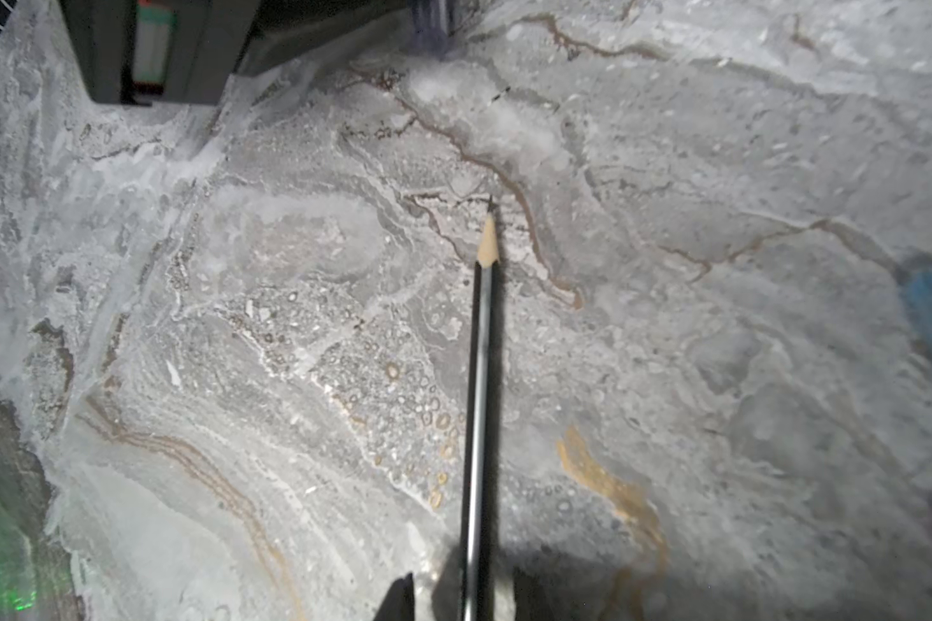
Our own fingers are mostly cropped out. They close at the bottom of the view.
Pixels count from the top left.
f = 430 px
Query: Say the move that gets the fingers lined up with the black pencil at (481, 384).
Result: Right: 0.2 centimeters and up: 3.6 centimeters.
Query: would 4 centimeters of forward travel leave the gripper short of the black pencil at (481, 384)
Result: Nope.
